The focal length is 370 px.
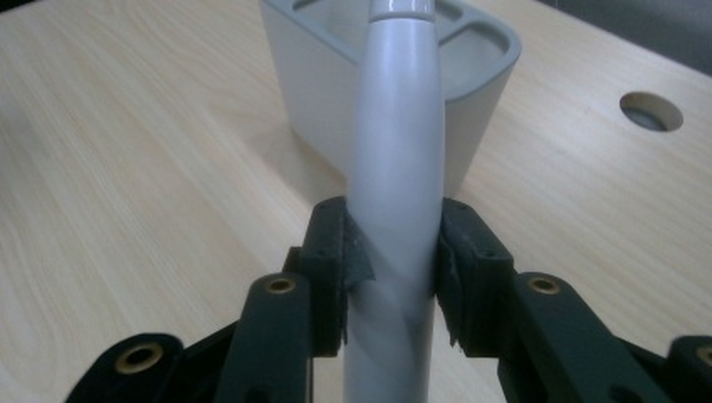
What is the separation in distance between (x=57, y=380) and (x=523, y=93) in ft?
1.265

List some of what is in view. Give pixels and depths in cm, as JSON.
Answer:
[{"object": "long pale-grey plastic handle", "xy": [395, 168], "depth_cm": 8.6}, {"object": "grey compartmented holder", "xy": [469, 57], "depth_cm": 20.2}]

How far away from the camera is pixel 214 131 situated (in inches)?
11.62

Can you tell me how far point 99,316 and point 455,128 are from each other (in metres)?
0.231

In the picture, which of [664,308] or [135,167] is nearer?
[664,308]

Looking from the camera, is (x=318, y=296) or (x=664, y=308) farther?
(x=664, y=308)

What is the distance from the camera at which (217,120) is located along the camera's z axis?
0.990ft

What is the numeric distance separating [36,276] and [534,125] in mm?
375

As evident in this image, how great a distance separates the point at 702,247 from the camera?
24.3 centimetres

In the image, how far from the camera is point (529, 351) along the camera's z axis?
0.195 feet

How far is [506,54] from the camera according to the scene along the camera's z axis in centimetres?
17.1

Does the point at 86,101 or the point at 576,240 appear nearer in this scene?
the point at 576,240

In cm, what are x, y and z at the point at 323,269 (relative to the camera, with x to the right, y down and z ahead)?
(-0.6, 1.3, 7.2)

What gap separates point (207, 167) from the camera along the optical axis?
0.276 meters

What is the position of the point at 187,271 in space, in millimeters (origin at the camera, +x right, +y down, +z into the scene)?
(-108, 45, 233)

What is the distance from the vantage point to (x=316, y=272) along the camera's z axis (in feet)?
0.237

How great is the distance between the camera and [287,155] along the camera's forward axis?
282mm

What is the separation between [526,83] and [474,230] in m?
0.296
